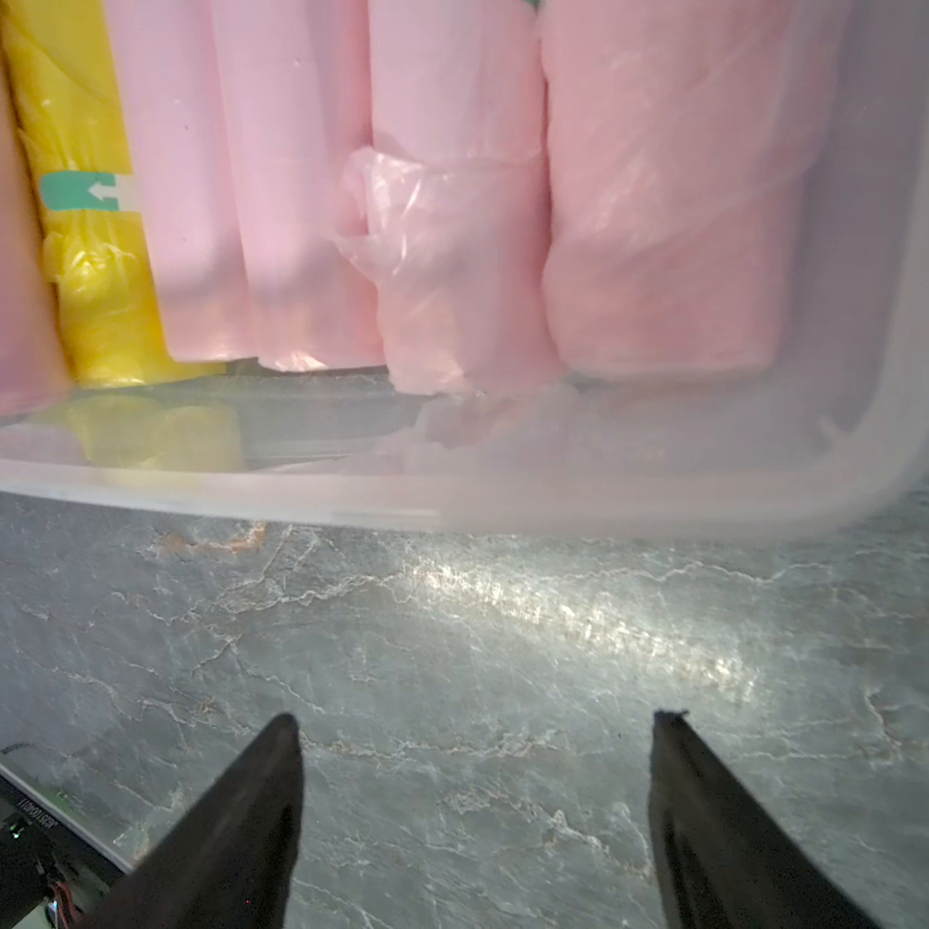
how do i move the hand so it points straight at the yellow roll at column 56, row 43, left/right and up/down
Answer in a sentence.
For a straight-on approach to the yellow roll at column 56, row 43, shift the end effector 11.7 centimeters left and 11.9 centimeters up.

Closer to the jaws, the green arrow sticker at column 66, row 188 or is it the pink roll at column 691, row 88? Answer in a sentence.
Relative to the fingertips, the closer of the green arrow sticker at column 66, row 188 and the pink roll at column 691, row 88 is the pink roll.

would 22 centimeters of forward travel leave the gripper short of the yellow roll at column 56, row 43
No.

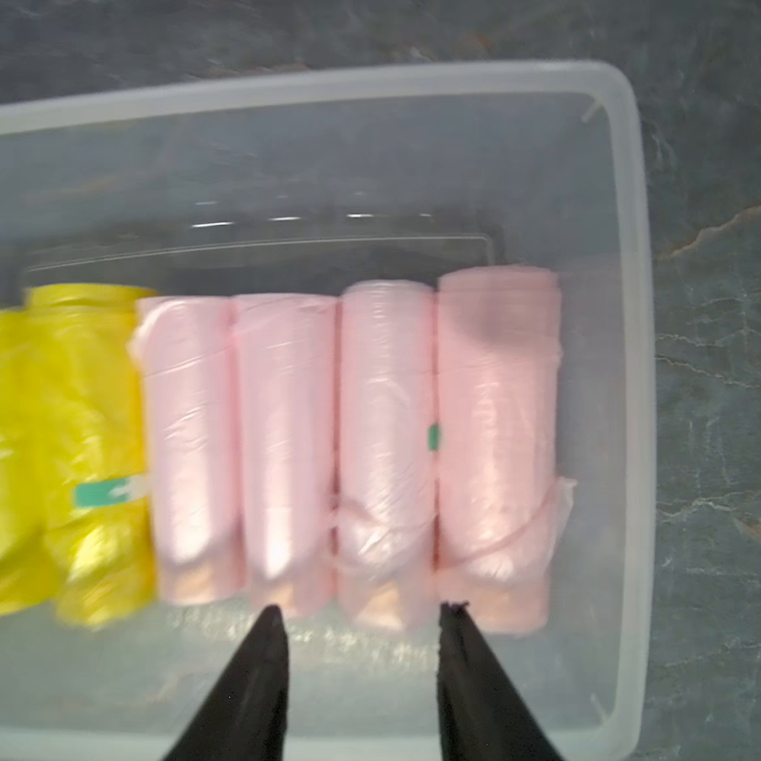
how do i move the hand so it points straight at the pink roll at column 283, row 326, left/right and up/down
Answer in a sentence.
For a straight-on approach to the pink roll at column 283, row 326, shift the end effector 2.9 centimeters left and 3.1 centimeters up.

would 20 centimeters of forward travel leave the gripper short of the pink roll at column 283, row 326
No.

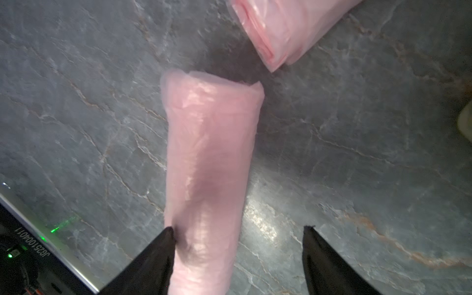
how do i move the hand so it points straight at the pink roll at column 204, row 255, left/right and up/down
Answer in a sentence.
For a straight-on approach to the pink roll at column 204, row 255, shift the end effector 1.9 centimeters left and 0.8 centimeters down.

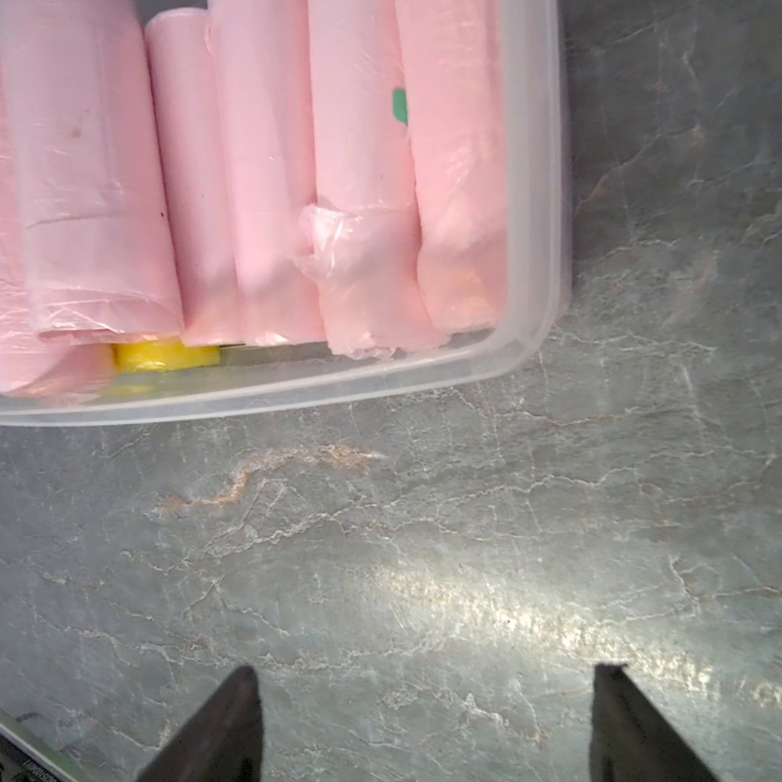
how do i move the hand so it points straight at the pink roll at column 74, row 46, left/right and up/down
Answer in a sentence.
For a straight-on approach to the pink roll at column 74, row 46, shift the end effector 12.0 centimeters left and 11.6 centimeters up.

